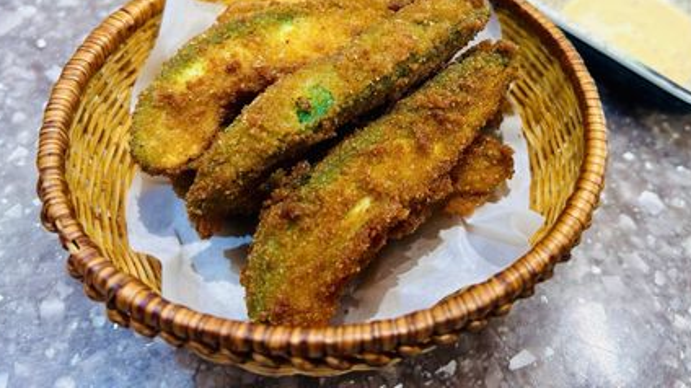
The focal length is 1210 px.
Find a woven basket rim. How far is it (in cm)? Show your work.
Location: (307, 338)
Endpoints: (38, 167), (600, 191)
Size in the image = √((600 - 38)² + (191 - 167)²) = 563 px
True size ≈ 15.2 cm
Distance from the camera = focal length · true size / size in the image = 1210 · 15.2 / 563 = 32.7 cm
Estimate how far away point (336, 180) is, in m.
0.356
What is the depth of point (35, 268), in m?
0.386
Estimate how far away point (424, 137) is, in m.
0.368
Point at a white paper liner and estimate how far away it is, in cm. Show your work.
Location: (393, 266)
Endpoints: (129, 191), (530, 237)
Size in the image = √((530 - 129)² + (237 - 191)²) = 404 px
True size ≈ 12.5 cm
Distance from the camera = focal length · true size / size in the image = 1210 · 12.5 / 404 = 37.4 cm
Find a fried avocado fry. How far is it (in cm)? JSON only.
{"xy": [331, 98], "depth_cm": 36.4}
